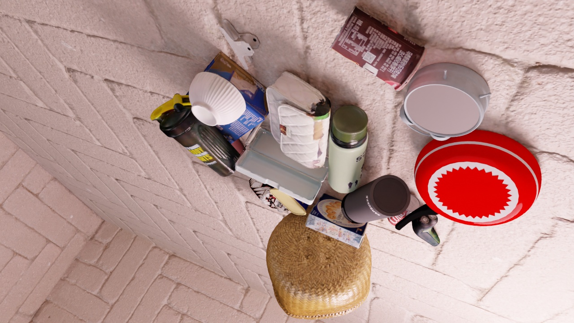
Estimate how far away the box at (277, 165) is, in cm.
95.6
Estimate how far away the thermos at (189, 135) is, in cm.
92.1
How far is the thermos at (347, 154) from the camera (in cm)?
85.1
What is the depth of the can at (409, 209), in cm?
96.6
